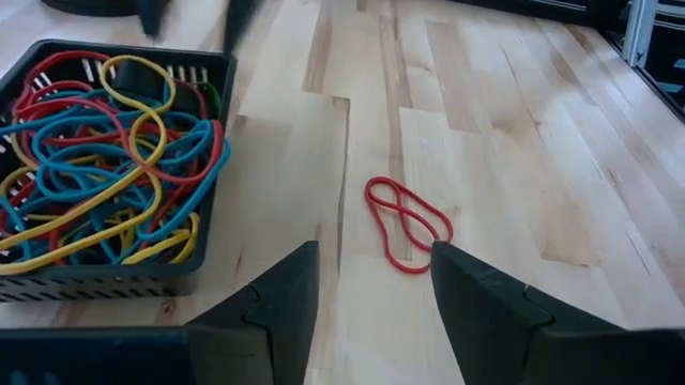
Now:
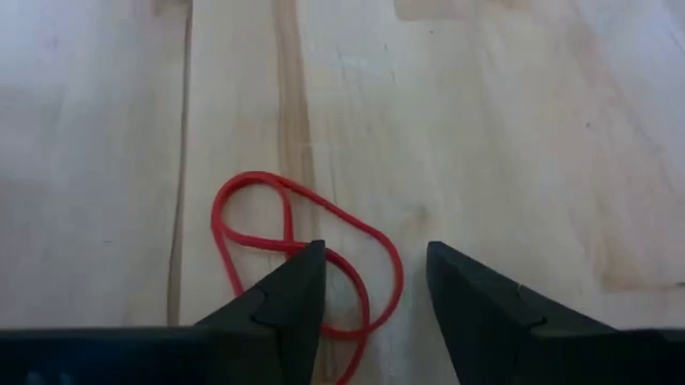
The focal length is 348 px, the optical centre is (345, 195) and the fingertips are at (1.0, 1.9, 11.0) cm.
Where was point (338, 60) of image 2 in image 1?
[419, 138]
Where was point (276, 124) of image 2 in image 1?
[388, 158]
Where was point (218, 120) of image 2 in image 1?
[362, 151]
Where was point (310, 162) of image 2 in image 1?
[404, 175]
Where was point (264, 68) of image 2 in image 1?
[382, 135]
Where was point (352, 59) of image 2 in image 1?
[425, 139]
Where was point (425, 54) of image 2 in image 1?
[461, 145]
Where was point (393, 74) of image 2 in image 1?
[445, 150]
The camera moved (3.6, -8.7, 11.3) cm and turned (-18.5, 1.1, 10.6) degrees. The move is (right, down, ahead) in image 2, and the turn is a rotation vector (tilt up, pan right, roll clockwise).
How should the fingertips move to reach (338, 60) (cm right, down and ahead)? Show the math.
Match in image 1: (419, 138)
Lens distortion: small
Without the rotation = (419, 138) rotated by (18.5, -1.1, -10.6) degrees = (396, -2)
Parallax in y = -2 - 60 = -62 px
Pixels from centre = -2 - 195 = -197 px
Depth = (focal length · move down - pixels from centre · move ahead) / parallax = (348 · (-8.7) - (-197) · 11.3) / (-62) = (-3027.6 - (-2226.1)) / (-62) = -801.5 / (-62) = 12.9 cm
Right of the camera = (x - centre x) · depth / focal length = (338 - 345) · 12.9 / 348 = -0.3 cm
Down from the camera = (y - centre y) · depth / focal length = (60 - 195) · 12.9 / 348 = -5.0 cm
From the fingertips = (right, down, depth) - fingertips = (-0.3, -5.0, 12.9) - (1.0, 1.9, 11.0) = (-1.3, -6.9, 1.9) cm
Between the fingers? no
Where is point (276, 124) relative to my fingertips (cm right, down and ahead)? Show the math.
Match in image 1: (388, 158)
Lens distortion: small
Without the rotation = (388, 158) rotated by (18.5, -1.1, -10.6) degrees = (366, 29)
Parallax in y = 29 - 124 = -95 px
Pixels from centre = 29 - 195 = -166 px
Depth = (focal length · move down - pixels from centre · move ahead) / parallax = (348 · (-8.7) - (-166) · 11.3) / (-95) = (-3027.6 - (-1875.8)) / (-95) = -1151.8 / (-95) = 12.1 cm
Right of the camera = (x - centre x) · depth / focal length = (276 - 345) · 12.1 / 348 = -2.4 cm
Down from the camera = (y - centre y) · depth / focal length = (124 - 195) · 12.1 / 348 = -2.5 cm
From the fingertips = (right, down, depth) - fingertips = (-2.4, -2.5, 12.1) - (1.0, 1.9, 11.0) = (-3.4, -4.4, 1.1) cm
Between the fingers? no
